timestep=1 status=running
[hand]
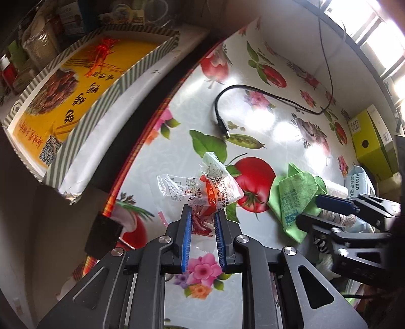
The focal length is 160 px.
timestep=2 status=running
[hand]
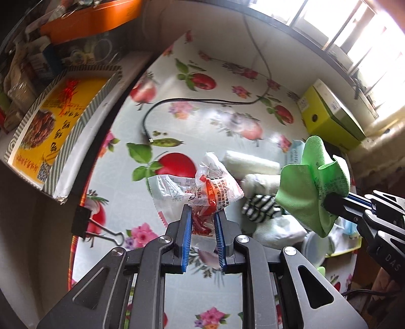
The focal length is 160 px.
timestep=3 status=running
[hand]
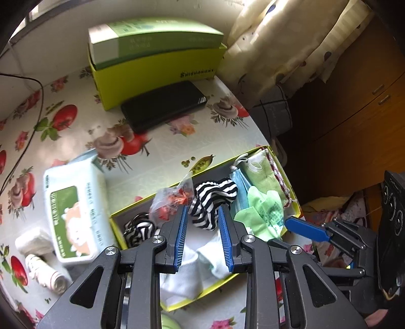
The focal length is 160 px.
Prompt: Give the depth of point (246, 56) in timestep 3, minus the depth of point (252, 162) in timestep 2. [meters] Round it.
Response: 0.04

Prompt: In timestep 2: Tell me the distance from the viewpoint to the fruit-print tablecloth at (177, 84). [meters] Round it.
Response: 0.32

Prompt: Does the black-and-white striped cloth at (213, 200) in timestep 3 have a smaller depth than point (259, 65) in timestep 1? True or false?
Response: True.

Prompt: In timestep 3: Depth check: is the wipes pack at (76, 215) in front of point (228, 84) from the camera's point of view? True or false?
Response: True.

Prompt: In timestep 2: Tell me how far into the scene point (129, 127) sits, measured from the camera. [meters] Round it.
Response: 0.25

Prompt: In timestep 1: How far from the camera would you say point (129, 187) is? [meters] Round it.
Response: 0.14

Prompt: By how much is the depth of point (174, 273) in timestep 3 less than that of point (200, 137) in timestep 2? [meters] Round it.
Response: 0.22

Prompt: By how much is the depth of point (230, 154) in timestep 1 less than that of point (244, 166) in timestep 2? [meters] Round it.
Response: 0.07

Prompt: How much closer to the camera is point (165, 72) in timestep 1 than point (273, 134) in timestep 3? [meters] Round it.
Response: 0.40

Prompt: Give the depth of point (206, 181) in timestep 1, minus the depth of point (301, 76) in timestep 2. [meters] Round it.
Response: -0.25

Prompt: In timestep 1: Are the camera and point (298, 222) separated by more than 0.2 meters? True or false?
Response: False.

